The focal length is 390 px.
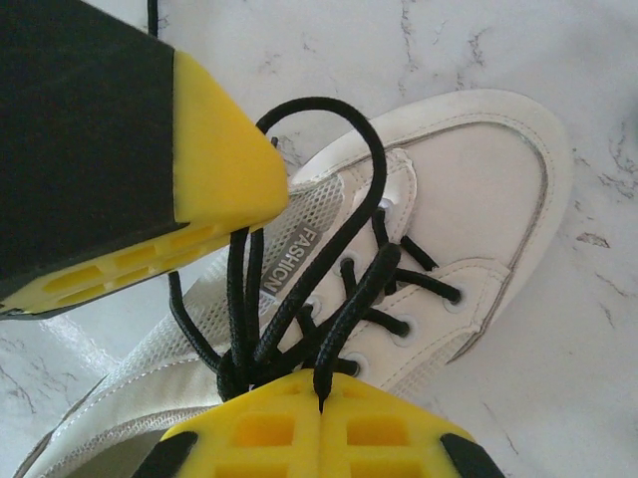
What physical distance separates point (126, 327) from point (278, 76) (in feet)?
0.438

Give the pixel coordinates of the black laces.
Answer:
[329,299]

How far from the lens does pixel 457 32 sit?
0.183m

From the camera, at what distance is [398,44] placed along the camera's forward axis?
183 mm

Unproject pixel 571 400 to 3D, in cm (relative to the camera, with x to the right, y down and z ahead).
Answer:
(11.0, 6.9, 16.9)

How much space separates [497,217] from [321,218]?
8.3 cm

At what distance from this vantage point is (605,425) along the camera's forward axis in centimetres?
16.8

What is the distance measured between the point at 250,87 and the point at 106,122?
0.419 ft

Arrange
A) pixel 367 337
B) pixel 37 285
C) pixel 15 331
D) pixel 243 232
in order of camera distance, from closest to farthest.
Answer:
pixel 37 285
pixel 243 232
pixel 367 337
pixel 15 331

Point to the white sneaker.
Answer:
[478, 189]

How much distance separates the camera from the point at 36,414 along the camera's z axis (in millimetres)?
171

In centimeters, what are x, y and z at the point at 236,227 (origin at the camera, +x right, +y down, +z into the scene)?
(-1.8, -0.3, 8.7)

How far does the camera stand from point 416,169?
17.7 centimetres

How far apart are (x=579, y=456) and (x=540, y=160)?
130 mm

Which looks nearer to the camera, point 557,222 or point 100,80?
point 100,80

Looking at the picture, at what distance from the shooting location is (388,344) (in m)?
0.154

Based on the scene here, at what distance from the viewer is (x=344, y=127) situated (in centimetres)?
18.0

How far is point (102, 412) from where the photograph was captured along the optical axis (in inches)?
3.97

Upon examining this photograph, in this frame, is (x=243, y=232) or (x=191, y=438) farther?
(x=243, y=232)
